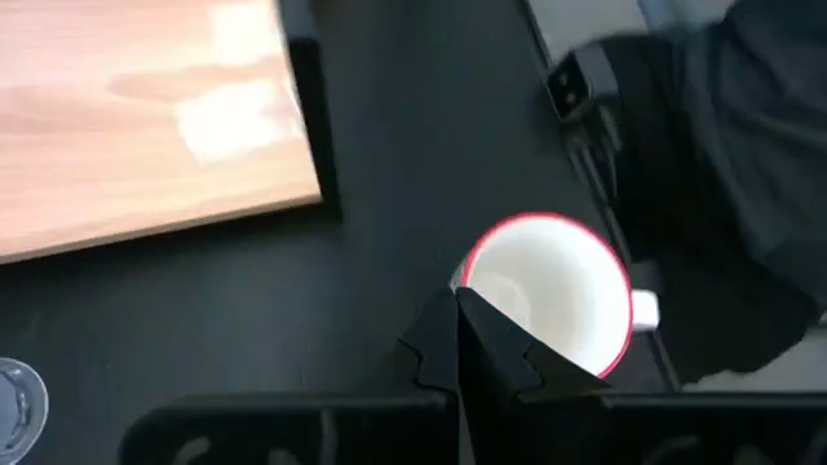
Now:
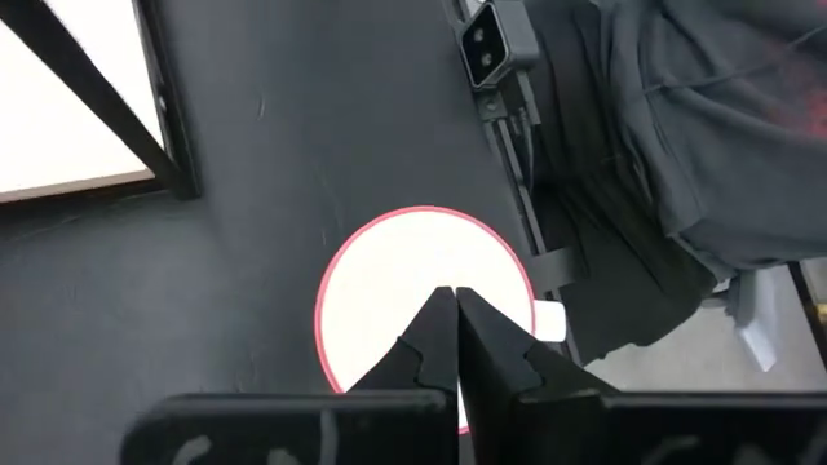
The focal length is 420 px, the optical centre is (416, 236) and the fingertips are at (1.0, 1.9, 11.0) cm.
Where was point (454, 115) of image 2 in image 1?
[542, 147]
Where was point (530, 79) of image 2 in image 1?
[611, 113]
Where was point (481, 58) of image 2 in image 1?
[566, 97]
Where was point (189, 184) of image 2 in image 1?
[335, 210]
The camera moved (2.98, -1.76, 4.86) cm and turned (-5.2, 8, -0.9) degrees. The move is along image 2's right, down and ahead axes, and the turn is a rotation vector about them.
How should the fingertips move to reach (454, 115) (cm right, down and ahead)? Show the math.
In image 1: (542, 147)
Lens distortion: small
With the camera's turn undone = (542, 147) rotated by (5.2, -8, 0.9) degrees = (484, 111)
Shift in x = 484 - 454 = 30 px
Pixels from centre = 484 - 416 = 68 px
Depth = (focal length * move right - pixels from centre * move ahead) / shift = (420 * 2.98 - 68 * 4.86) / 30 = (1251.6 - 330.48) / 30 = 921.12 / 30 = 30.7 cm
Right of the camera = (x - centre x) * depth / focal length = (454 - 416) * 30.7 / 420 = 2.8 cm
Down from the camera = (y - centre y) * depth / focal length = (115 - 236) * 30.7 / 420 = -8.8 cm
Offset = (right, down, depth) - fingertips = (2.8, -8.8, 30.7) - (1.0, 1.9, 11.0) = (1.8, -10.7, 19.7) cm
Would the fingertips close on that exact spot? no
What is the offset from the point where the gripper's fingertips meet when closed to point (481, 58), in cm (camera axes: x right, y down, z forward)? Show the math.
In image 1: (566, 97)
Lens distortion: small
With the camera's turn undone = (566, 97) rotated by (5.2, -8, 0.9) degrees = (509, 62)
Shift in x = 509 - 481 = 28 px
Pixels from centre = 509 - 416 = 93 px
Depth = (focal length * move right - pixels from centre * move ahead) / shift = (420 * 2.98 - 93 * 4.86) / 28 = (1251.6 - 451.98) / 28 = 799.62 / 28 = 28.6 cm
Right of the camera = (x - centre x) * depth / focal length = (481 - 416) * 28.6 / 420 = 4.4 cm
Down from the camera = (y - centre y) * depth / focal length = (58 - 236) * 28.6 / 420 = -12.1 cm
Offset = (right, down, depth) - fingertips = (4.4, -12.1, 28.6) - (1.0, 1.9, 11.0) = (3.4, -14.0, 17.6) cm
Would the fingertips close on that exact spot? no
